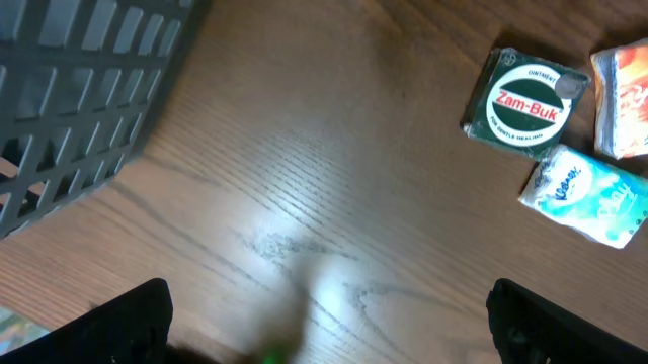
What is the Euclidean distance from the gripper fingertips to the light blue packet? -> Approx. 23.2 cm.
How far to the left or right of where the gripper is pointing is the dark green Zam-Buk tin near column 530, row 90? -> Right 14.2 cm.
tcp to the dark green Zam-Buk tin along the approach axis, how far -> Approx. 16.0 cm.
